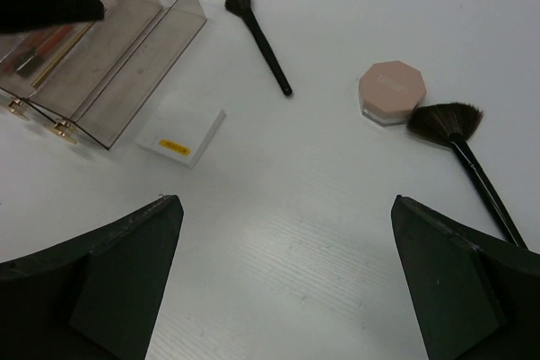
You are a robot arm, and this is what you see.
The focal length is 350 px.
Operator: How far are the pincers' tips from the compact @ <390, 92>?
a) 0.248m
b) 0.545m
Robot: a)
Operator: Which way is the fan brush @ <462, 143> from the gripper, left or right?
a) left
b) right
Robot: b)
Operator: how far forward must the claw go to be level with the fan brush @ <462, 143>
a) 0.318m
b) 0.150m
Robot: b)
